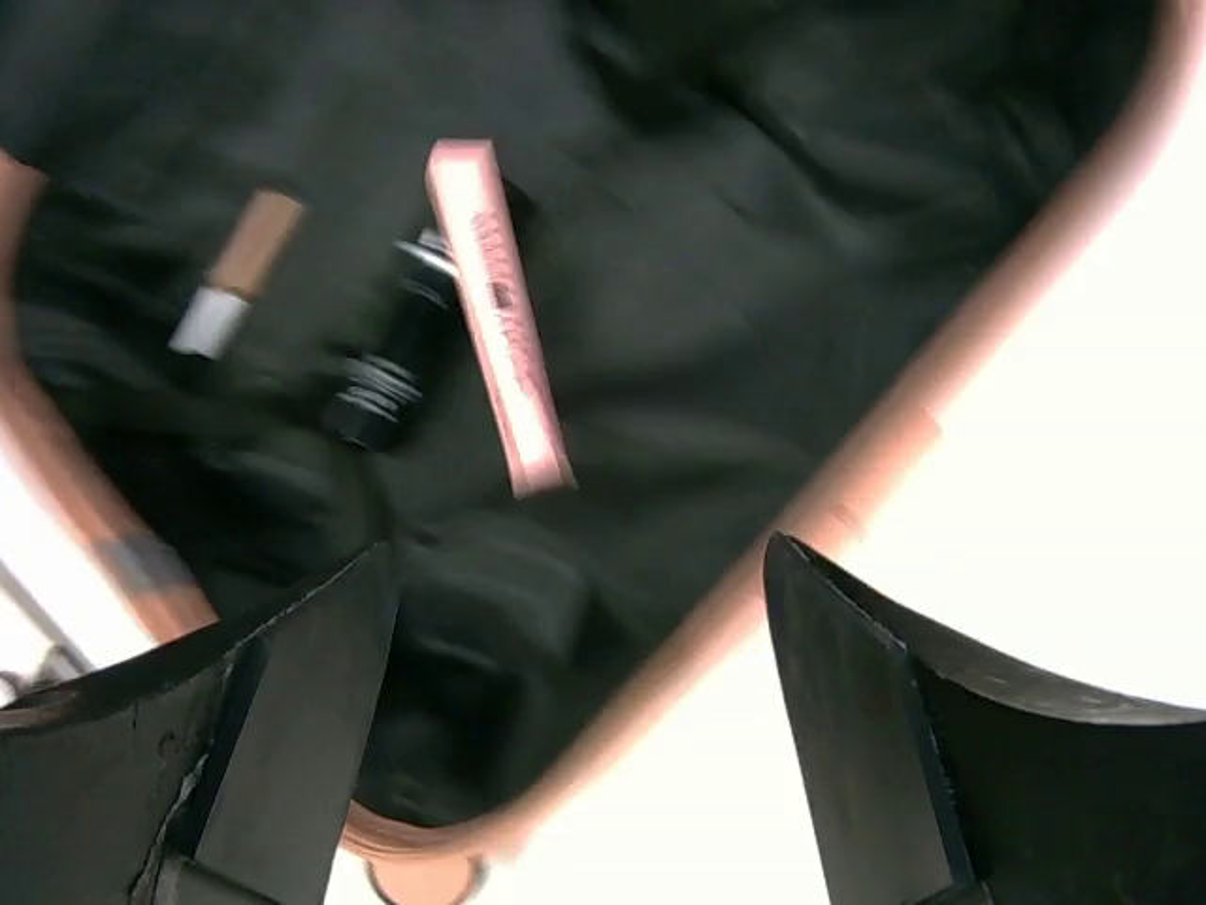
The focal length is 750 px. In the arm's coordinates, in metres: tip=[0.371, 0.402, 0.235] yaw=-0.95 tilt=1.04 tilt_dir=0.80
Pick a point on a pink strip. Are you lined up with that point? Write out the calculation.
Pink strip: at (462, 168)
Going straight down, the gripper lands at: (719, 557)
Error right in the image ≈ -0.071 m
Error up in the image ≈ 0.136 m
Image right, in the arm's axes = (cos(yaw), sin(yaw)) = (cos(-0.95), sin(-0.95)) = (0.582, -0.813)
Image up, in the arm's axes = (-sin(yaw), cos(yaw)) = (0.813, 0.582)
Move = error right × image right + error up × image up = -0.071 × (0.582, -0.813) + 0.136 × (0.813, 0.582) = (0.069, 0.137) m
Target = tip + move = (0.371, 0.402) + (0.069, 0.137) = (0.440, 0.539) m
Length of the move = √(0.069² + 0.137²) = 0.153 m
Lined up (within 0.02 m)? 0.153 ≥ 0.02, so no
